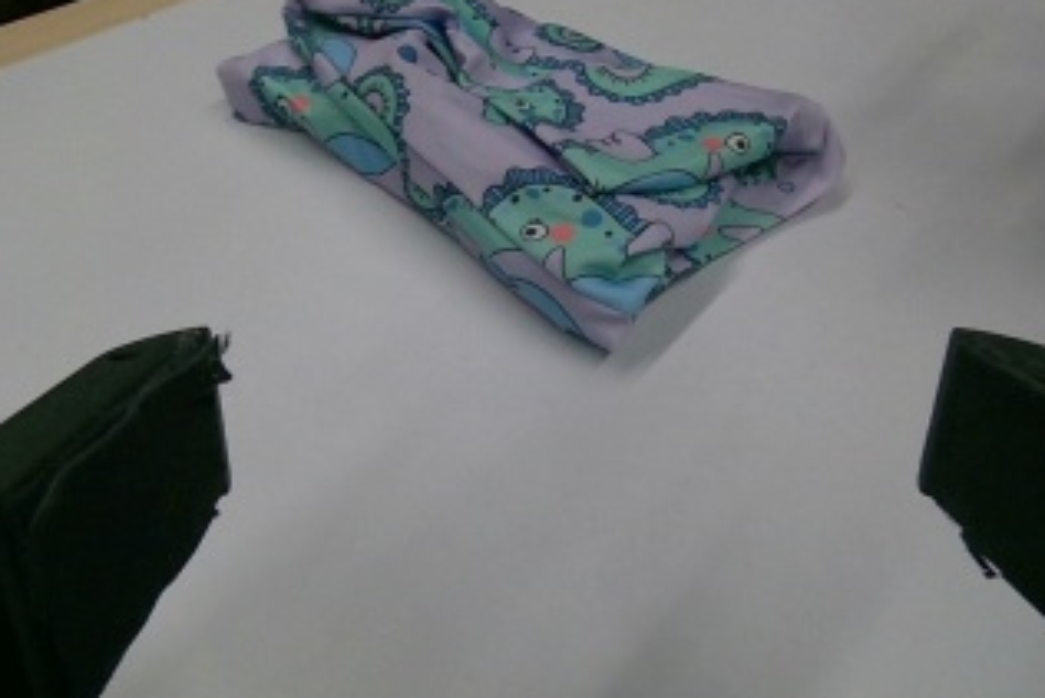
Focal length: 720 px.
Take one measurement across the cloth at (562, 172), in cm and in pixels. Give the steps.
Physical size ≈ 22.8 cm
Edges: (245, 55), (751, 242)
Size in pixels = √((751 - 245)² + (242 - 55)²) = 539 px
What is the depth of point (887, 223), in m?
0.284
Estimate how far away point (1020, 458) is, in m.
0.066
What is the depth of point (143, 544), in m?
0.075
